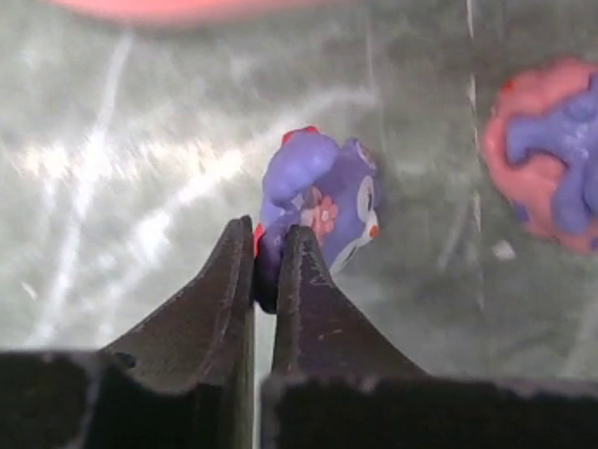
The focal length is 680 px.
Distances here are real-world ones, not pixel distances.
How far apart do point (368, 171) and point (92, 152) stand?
11.0 centimetres

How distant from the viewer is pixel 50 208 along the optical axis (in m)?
0.239

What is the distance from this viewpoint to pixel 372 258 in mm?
235

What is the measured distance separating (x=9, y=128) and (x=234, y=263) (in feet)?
0.517

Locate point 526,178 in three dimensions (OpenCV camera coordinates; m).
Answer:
(0.069, -0.014, 0.205)

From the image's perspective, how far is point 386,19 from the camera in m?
0.234

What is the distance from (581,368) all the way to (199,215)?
140 mm

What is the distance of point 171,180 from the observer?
0.237m

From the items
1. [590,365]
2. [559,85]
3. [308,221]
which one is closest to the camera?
[308,221]

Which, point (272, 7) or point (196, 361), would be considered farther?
point (272, 7)

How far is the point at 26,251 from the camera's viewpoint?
239 millimetres

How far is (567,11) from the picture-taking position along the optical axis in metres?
0.231

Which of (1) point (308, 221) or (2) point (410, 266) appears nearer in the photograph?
(1) point (308, 221)

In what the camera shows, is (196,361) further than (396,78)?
No

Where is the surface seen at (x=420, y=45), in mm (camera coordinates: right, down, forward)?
(43, -63, 233)

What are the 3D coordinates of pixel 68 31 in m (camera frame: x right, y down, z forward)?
(-0.083, -0.069, 0.238)

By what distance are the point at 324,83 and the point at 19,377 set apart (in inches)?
8.24

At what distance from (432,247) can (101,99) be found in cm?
12.8

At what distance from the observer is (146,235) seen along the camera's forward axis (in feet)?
0.780

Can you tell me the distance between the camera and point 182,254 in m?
0.237

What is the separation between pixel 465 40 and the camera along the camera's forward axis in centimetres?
23.3

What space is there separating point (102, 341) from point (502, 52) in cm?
17.2

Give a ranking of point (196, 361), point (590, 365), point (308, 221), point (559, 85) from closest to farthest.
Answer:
point (196, 361), point (308, 221), point (559, 85), point (590, 365)
